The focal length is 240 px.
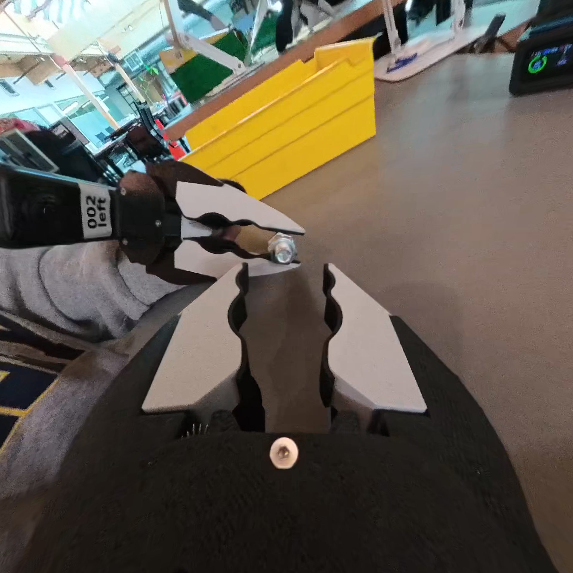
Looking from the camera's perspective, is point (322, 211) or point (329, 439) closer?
point (329, 439)

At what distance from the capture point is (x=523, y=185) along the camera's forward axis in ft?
0.619

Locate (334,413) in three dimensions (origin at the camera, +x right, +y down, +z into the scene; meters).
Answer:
(0.029, 0.076, 0.145)

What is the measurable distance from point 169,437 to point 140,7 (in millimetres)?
7486

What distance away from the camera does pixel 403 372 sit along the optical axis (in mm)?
71

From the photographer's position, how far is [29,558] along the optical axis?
1.60 inches

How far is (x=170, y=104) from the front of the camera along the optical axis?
4.966 meters

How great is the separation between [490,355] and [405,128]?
0.322 m

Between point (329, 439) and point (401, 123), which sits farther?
point (401, 123)

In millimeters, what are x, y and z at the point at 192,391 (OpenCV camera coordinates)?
(-26, 29, 66)

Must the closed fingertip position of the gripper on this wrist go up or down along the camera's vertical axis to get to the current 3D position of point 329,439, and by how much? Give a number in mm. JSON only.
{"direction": "down", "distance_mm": 47}

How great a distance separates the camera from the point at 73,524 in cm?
4.4

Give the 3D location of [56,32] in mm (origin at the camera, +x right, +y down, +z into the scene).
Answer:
(-4350, -4803, 4554)

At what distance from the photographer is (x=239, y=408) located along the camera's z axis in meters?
0.171

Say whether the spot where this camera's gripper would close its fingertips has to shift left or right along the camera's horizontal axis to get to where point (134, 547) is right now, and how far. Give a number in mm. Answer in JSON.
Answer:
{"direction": "left", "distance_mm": 24}

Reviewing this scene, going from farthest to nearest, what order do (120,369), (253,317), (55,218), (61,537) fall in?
(120,369)
(253,317)
(55,218)
(61,537)

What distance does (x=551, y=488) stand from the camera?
9.5 centimetres

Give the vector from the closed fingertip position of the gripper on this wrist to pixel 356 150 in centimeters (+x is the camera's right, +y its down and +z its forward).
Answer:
(10.0, -18.1, 19.1)

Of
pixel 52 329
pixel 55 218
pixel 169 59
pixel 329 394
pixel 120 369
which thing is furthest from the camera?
pixel 169 59

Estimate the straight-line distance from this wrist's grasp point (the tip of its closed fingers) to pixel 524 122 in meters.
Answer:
0.286

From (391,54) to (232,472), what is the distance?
819 mm

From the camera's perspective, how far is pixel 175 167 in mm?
177

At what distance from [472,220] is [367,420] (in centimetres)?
19.6

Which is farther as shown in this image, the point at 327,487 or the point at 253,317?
the point at 253,317

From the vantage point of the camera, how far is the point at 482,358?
13.0 centimetres

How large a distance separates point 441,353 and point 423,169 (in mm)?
206

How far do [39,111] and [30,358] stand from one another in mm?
7564
